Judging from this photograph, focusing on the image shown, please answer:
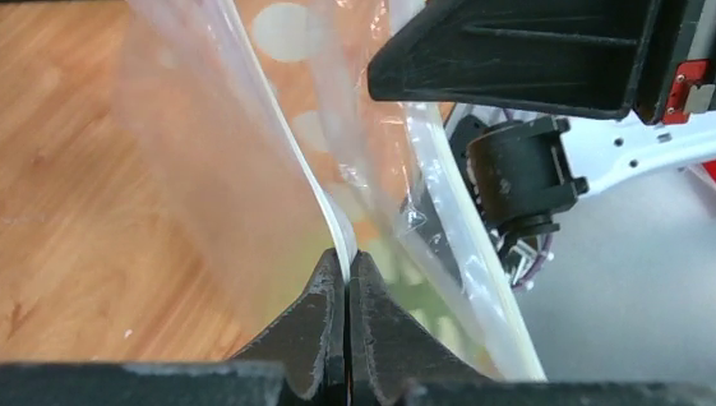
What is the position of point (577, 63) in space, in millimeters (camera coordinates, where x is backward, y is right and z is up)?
(-167, 66, 42)

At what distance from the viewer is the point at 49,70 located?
1.353 ft

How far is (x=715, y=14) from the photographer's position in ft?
0.456

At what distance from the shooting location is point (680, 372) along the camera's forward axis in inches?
23.87

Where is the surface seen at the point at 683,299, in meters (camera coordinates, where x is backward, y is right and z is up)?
(-0.637, 0.376, -0.111)

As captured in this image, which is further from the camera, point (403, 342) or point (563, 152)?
point (563, 152)

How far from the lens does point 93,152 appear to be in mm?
412

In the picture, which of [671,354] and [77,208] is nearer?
[77,208]

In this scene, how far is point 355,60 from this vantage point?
0.678 ft

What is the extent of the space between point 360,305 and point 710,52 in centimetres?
11.8

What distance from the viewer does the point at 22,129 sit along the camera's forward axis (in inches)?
15.56

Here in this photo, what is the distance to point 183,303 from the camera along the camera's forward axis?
412 millimetres

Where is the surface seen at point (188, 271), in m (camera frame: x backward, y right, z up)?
(-0.419, -0.130, -0.052)

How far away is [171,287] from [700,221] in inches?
24.79

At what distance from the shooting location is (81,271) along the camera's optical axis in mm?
388

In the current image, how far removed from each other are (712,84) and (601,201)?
0.507 metres

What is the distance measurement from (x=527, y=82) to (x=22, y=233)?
35.8 cm

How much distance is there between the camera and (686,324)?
0.628 m

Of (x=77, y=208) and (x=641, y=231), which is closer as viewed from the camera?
(x=77, y=208)

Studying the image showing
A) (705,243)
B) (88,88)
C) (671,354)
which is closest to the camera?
(88,88)

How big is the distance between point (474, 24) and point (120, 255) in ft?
1.083

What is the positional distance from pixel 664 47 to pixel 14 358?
1.316 feet

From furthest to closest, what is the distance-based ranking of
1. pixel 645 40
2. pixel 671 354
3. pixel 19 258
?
pixel 671 354
pixel 19 258
pixel 645 40
